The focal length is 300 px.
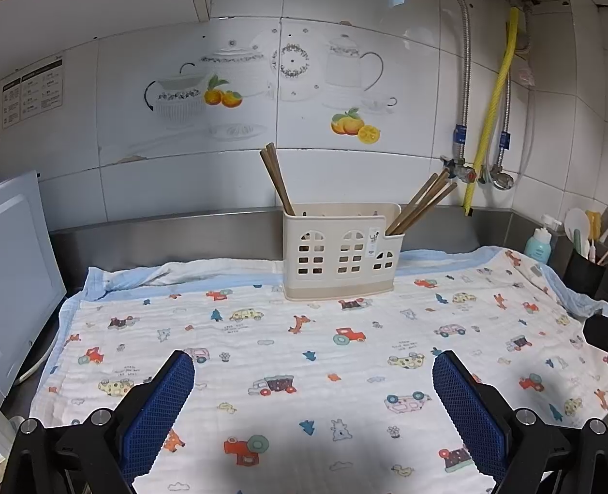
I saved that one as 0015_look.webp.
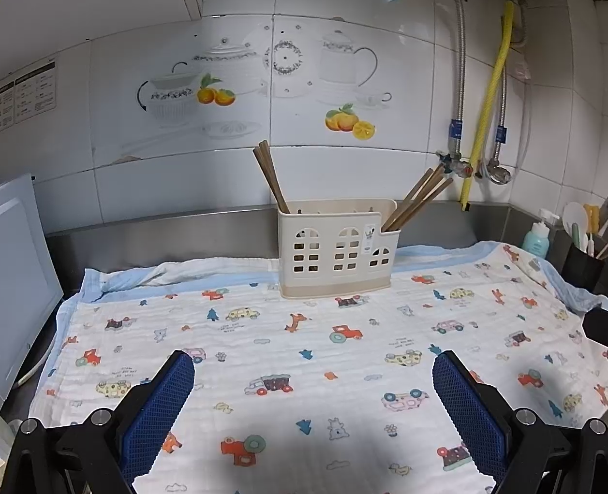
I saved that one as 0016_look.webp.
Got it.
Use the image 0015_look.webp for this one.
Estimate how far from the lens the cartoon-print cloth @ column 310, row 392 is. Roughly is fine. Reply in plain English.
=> It's roughly 31 centimetres from the lens.
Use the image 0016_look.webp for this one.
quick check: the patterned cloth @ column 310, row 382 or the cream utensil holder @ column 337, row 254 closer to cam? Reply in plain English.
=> Closer: the patterned cloth
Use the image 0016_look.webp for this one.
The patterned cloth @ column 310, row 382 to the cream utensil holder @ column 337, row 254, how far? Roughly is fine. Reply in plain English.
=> Approximately 20 centimetres.
